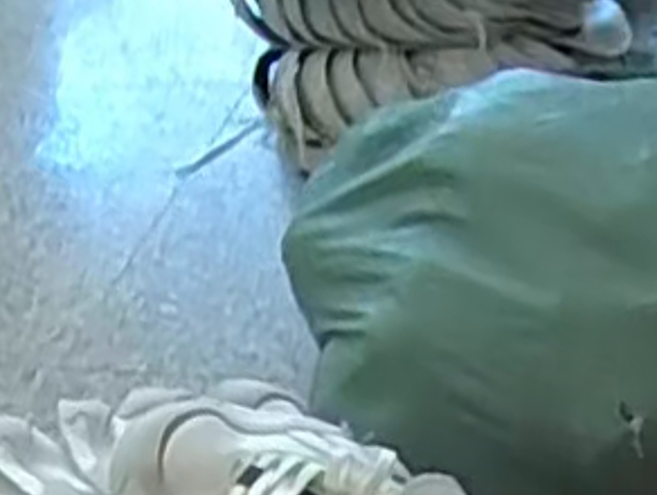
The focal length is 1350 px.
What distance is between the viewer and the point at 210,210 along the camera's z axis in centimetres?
164.3

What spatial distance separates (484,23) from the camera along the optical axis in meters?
1.571

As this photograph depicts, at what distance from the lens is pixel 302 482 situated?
0.782 metres

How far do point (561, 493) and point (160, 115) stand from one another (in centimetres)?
93.9

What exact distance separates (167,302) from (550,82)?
1.925ft

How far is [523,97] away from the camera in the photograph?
3.603ft

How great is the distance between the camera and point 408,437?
3.575 feet

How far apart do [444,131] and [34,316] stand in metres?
0.648

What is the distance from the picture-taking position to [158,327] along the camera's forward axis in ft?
4.920

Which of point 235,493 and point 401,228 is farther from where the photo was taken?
point 401,228

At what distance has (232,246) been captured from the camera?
62.33 inches

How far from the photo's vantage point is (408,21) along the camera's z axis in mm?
1560

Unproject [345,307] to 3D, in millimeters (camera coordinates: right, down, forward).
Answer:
(14, 49, 1117)

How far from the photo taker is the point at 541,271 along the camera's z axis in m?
1.013

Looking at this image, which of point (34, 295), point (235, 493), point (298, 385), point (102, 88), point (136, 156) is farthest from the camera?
point (102, 88)

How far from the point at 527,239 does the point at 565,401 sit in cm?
12.7

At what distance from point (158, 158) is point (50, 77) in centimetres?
36.9

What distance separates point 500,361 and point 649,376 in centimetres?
11.2

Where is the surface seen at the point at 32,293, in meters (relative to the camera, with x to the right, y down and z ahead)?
(-0.340, 0.052, 1.606)

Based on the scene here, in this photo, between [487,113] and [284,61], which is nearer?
[487,113]

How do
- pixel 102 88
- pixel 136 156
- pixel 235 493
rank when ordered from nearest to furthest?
1. pixel 235 493
2. pixel 136 156
3. pixel 102 88

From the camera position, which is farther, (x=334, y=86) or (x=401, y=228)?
(x=334, y=86)

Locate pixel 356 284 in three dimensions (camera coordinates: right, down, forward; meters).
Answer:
(0.023, 0.030, 1.114)
